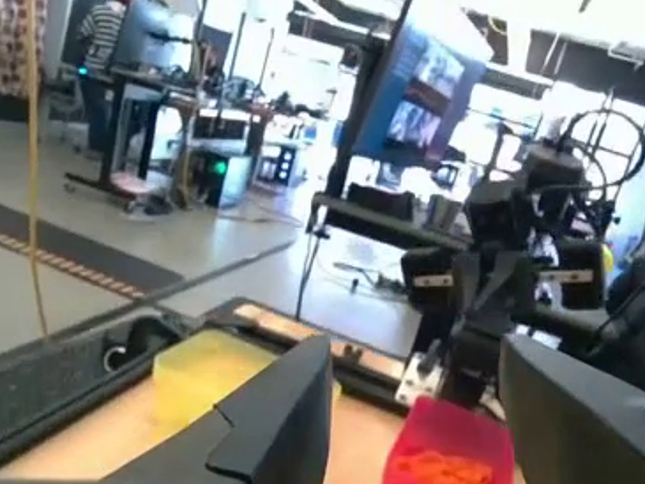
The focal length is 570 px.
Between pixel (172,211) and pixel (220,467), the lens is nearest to pixel (220,467).
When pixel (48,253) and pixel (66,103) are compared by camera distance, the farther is pixel (66,103).
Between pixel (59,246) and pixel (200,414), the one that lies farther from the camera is pixel (59,246).
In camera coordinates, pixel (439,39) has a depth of 4.8 ft.
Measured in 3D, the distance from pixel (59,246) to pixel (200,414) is 10.3 ft.
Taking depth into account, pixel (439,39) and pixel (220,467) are 5.0 ft apart.
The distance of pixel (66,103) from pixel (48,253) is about 7.3 ft.
